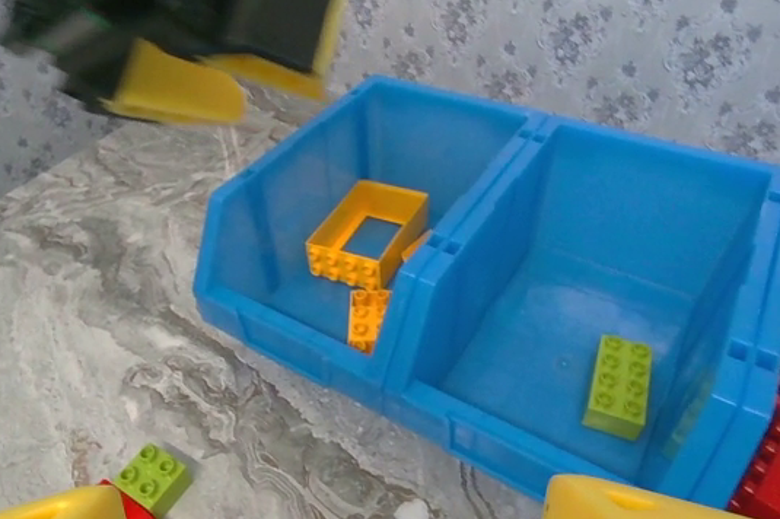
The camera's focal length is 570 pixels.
Input: Suppose a robot must pull the green lego at column 618, row 404, not push it, so it ends up further off-centre in the image. Which side of the green lego at column 618, row 404 should the gripper hold, right or left?
Output: right
Input: If the green lego at column 618, row 404 is the target, is a leftward correction in the camera view the wrong move?
Output: yes
